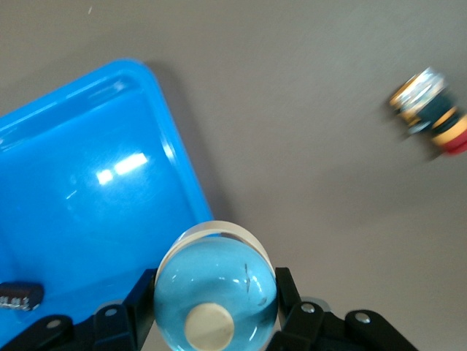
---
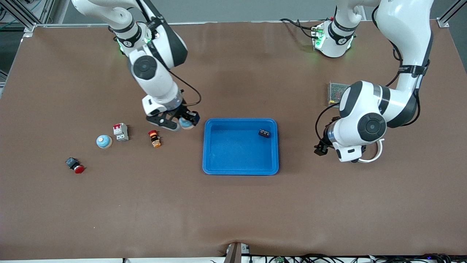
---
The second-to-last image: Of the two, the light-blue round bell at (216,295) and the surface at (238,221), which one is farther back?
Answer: The surface at (238,221)
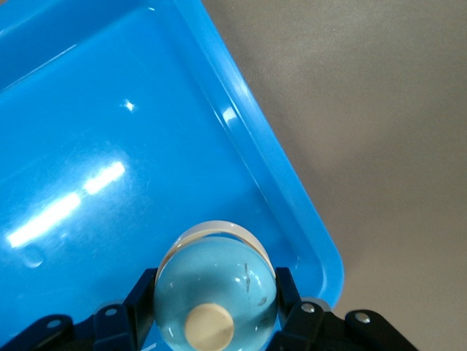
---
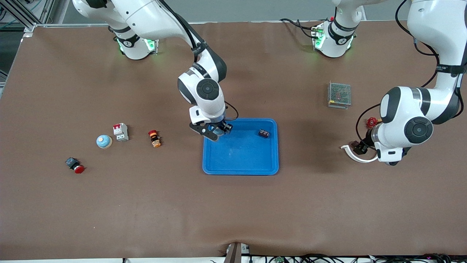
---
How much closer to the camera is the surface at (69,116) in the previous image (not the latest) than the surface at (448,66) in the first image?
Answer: 7.1 cm
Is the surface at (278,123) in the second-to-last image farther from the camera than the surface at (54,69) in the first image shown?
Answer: No
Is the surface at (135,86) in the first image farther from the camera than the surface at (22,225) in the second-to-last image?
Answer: Yes
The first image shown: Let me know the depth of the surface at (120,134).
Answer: 31.7 cm
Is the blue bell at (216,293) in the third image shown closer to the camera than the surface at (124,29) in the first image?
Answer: Yes
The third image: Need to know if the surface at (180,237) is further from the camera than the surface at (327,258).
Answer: No
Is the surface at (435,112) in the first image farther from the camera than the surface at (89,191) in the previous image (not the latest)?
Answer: Yes
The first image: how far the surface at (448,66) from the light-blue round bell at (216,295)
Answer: 30.4 cm
